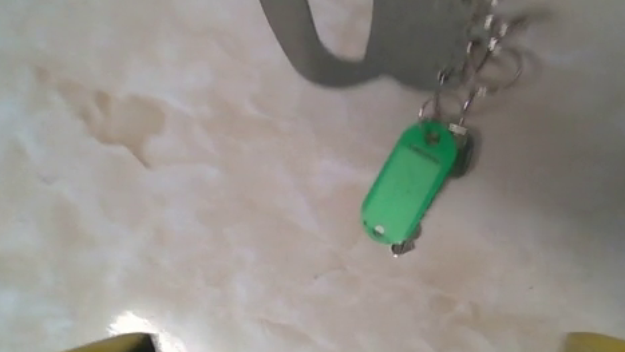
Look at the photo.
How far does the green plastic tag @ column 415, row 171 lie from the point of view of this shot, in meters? 0.193 m.
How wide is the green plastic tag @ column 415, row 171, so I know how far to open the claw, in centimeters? 2.2 cm.
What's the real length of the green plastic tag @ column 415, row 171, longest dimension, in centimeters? 4.9 cm.
